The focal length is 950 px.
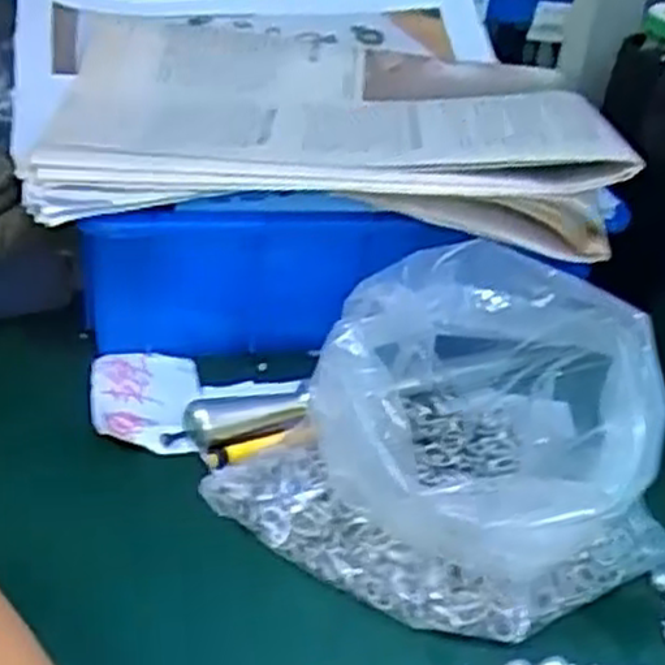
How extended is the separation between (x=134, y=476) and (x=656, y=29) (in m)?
0.354

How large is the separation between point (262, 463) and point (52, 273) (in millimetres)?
144

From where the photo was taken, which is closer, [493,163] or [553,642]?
[553,642]

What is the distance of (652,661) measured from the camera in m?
0.364

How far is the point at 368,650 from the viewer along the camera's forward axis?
35.1 cm

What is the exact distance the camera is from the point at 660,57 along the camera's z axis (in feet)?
1.713

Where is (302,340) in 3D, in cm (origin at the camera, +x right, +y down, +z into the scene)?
(-1.7, 0.5, 52.5)

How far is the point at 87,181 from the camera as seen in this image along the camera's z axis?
43.8cm

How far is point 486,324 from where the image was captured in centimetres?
43.5

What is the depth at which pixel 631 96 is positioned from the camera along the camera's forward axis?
0.528 metres

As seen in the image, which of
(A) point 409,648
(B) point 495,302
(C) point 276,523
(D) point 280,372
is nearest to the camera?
(A) point 409,648

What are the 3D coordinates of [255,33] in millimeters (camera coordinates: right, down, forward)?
(-49, -187, 614)

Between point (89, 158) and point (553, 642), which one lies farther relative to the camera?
point (89, 158)

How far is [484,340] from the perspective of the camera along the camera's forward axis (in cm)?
44.4

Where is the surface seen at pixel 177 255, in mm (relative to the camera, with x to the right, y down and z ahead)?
(-75, -37, 459)

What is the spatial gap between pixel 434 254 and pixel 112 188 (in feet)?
0.489

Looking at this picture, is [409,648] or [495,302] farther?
[495,302]

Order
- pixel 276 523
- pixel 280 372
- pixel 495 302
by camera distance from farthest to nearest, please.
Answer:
1. pixel 280 372
2. pixel 495 302
3. pixel 276 523

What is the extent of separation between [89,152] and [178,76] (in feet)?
0.430

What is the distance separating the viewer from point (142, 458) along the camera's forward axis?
0.430 meters

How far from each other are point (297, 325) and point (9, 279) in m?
0.151

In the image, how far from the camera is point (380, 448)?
0.345 m

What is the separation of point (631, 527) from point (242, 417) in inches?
7.02
